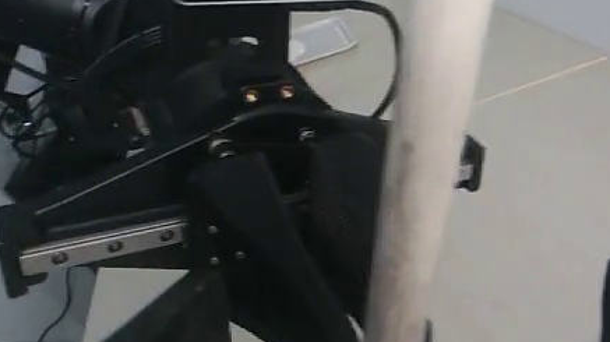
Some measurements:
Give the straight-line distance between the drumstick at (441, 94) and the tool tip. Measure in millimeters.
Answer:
40 millimeters
